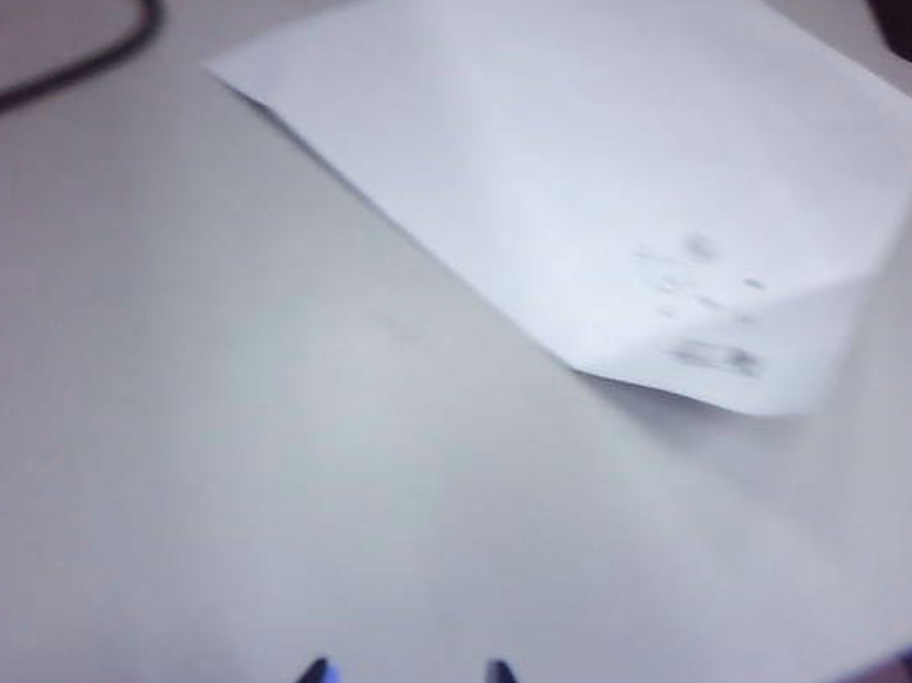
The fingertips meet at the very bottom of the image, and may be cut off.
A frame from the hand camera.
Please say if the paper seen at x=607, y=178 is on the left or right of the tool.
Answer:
Right
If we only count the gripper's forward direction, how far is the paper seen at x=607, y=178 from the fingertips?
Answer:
208 millimetres
